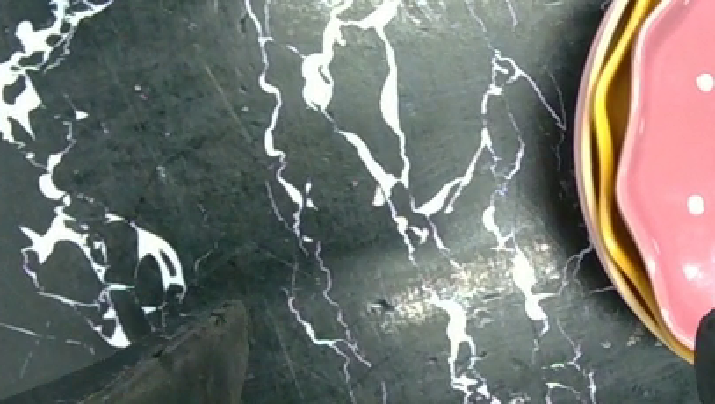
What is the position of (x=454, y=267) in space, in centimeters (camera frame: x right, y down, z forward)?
(4.0, 2.7, 30.3)

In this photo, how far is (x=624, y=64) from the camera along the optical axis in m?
0.245

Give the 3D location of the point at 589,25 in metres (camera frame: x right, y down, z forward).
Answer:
(0.093, -0.071, 0.296)

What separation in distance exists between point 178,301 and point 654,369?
198 mm

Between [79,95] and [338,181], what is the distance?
96 millimetres

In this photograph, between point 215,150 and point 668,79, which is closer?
point 668,79

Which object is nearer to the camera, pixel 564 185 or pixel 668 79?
pixel 668 79

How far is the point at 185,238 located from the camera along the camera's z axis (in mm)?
299

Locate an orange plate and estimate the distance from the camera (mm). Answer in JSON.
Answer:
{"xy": [603, 137], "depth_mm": 247}

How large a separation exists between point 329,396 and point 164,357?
0.198 m

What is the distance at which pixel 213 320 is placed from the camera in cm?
13.8

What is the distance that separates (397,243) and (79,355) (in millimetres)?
126

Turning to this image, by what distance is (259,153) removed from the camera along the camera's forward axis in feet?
0.973

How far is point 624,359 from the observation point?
310 mm

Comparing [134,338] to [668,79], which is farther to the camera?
[134,338]

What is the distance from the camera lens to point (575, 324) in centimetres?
30.8

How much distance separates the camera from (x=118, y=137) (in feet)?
0.965

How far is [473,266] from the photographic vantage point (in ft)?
0.997
